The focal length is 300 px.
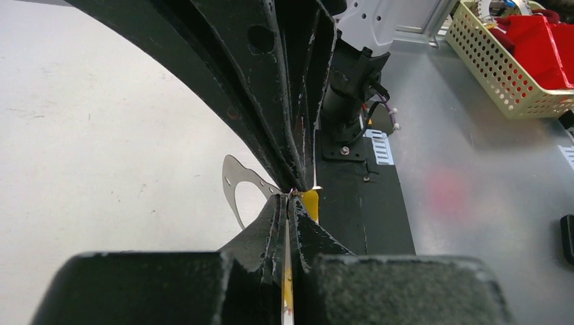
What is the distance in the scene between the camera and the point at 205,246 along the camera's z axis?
356 mm

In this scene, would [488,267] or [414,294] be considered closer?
[414,294]

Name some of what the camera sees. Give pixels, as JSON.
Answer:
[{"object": "yellow-tagged key", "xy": [311, 204]}]

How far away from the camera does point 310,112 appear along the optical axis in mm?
140

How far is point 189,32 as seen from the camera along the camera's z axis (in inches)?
3.57

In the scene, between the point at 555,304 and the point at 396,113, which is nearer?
the point at 555,304

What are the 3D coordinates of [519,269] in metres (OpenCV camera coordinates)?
(0.308, 0.140, 0.390)

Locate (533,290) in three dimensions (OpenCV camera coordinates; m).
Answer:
(0.315, 0.162, 0.376)

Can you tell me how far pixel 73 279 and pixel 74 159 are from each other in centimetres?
45.8

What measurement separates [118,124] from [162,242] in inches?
8.13

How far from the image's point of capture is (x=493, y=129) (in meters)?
0.547

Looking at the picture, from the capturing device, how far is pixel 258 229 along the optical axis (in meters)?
0.097

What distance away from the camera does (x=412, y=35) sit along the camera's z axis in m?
0.690

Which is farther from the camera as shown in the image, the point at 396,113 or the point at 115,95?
the point at 396,113

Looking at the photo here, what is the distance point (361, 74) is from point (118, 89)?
389 mm

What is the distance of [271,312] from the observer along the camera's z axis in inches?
2.41

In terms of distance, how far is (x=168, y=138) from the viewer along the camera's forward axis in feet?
1.436

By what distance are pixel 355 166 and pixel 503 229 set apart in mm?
233
